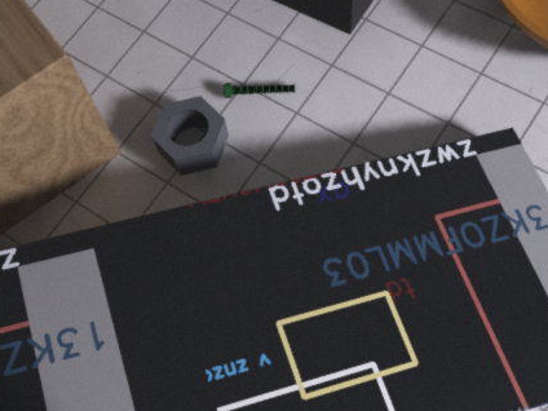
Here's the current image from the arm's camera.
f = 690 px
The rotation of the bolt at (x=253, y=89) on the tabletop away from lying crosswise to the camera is 1 degree.
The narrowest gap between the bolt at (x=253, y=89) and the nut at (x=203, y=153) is 1 centimeter.
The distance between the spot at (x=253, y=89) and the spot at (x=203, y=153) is 4 centimeters.
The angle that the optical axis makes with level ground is 66 degrees.
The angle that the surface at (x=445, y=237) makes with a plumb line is 79 degrees.
